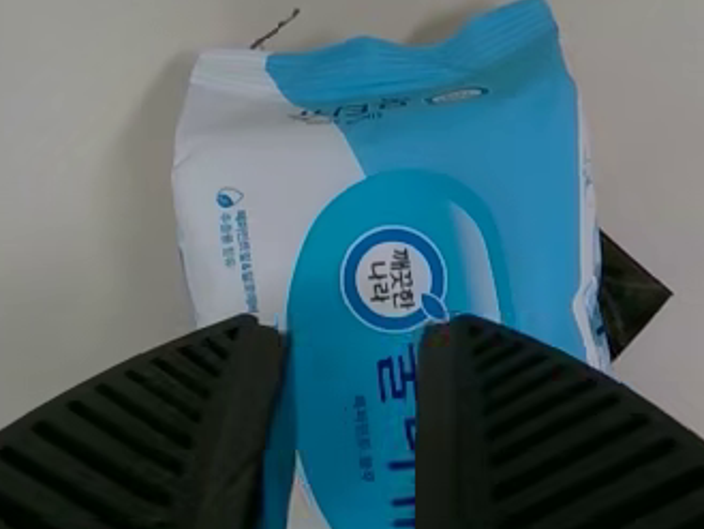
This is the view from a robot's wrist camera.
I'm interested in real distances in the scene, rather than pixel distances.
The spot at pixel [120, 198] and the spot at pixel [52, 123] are 2.5cm apart.
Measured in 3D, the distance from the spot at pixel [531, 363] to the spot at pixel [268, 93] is 8.7cm.
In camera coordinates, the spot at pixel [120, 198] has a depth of 20.7cm.
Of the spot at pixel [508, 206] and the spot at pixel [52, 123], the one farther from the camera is the spot at pixel [52, 123].
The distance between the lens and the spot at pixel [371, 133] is 15.3cm.
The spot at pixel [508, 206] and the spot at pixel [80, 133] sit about 11.3cm from each other.
